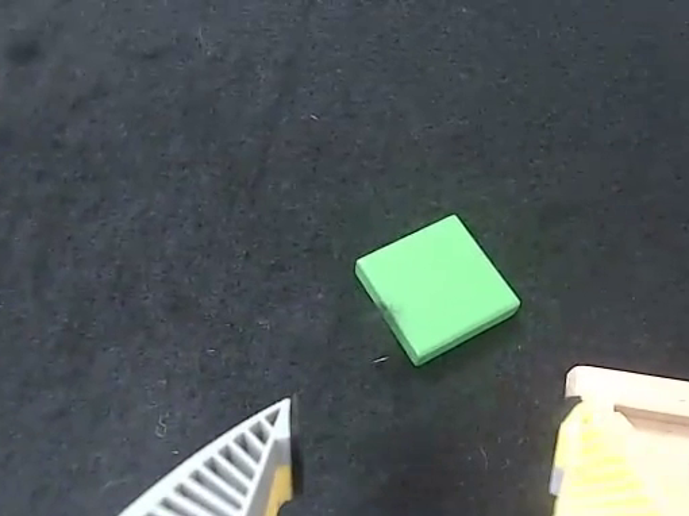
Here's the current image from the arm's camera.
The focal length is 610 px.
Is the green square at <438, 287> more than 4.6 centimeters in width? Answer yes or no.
no
